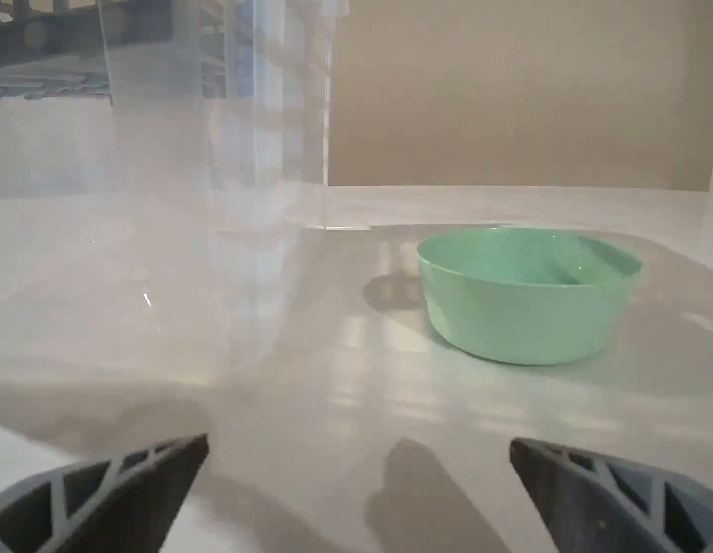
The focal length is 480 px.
Q: Which would the camera see as farther away: the spot at column 685, row 175 or the green bowl at pixel column 528, row 297?
[A] the green bowl at pixel column 528, row 297
[B] the spot at column 685, row 175
A: B
Q: Camera distance of the spot at column 652, row 79?
[A] 1.967 m
[B] 1.062 m
[C] 3.644 m
A: B
Q: For the log: distance between the spot at column 287, row 427 and the spot at column 685, row 175?
[A] 2.451 m
[B] 1.307 m
A: B
Q: Camera-to-spot at column 640, row 534 range?
[A] 0.065 m
[B] 0.037 m
[C] 0.113 m
A: A
Q: Checking: how far is the spot at column 505, row 61 from my camera right now?
[A] 1.685 m
[B] 1.076 m
A: B
Q: Which has more distance from the camera: the spot at column 397, row 278 or the spot at column 94, row 26?
[A] the spot at column 397, row 278
[B] the spot at column 94, row 26
A: A
